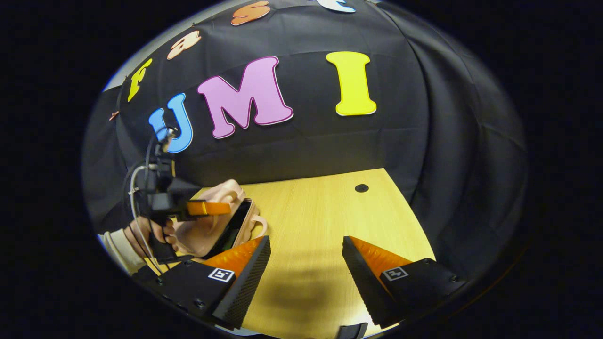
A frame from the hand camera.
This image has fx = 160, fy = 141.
[request] Locate the wooden table with one point.
[reply] [320, 212]
